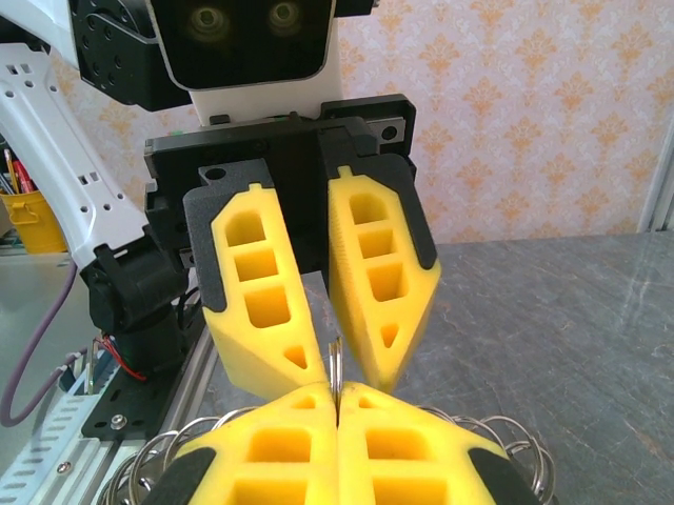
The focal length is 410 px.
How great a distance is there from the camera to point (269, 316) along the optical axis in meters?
0.112

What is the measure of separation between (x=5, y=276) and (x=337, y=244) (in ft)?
2.507

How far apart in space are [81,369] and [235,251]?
448mm

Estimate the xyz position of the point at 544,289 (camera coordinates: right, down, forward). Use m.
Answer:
(0.270, 0.054, 0.544)

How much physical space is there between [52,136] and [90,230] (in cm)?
8.6

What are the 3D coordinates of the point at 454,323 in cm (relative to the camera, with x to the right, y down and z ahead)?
(13.6, 8.9, 49.3)

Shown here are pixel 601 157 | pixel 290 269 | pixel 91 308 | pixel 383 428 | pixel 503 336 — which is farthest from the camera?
pixel 601 157

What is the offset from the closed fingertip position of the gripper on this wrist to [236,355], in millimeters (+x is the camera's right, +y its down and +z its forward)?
(-27, -8, 12)

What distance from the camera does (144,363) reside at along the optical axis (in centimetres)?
41.4

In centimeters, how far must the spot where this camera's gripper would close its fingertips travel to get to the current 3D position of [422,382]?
34.4

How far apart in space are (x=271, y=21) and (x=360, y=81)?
0.552m

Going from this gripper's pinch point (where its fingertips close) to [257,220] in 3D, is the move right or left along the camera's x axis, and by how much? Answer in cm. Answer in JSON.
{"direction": "left", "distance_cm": 2.5}

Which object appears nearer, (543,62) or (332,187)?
(332,187)

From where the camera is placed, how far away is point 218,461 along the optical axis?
60 millimetres

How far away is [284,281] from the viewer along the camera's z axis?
10.9 cm

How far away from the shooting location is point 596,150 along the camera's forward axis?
681mm

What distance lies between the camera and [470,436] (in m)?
0.067

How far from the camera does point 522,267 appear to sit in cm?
59.6

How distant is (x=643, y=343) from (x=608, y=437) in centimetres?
15.3

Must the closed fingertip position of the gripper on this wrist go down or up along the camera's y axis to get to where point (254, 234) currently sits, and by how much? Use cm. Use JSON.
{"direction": "up", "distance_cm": 4.0}

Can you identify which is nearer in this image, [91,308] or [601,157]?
[91,308]

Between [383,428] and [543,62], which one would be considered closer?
[383,428]

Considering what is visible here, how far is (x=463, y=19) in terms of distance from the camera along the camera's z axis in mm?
588

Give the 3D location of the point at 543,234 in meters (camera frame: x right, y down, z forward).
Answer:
(0.370, -0.027, 0.749)

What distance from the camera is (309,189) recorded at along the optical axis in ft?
0.494

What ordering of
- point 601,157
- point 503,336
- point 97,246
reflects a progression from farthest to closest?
1. point 601,157
2. point 503,336
3. point 97,246

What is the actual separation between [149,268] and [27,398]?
0.679ft
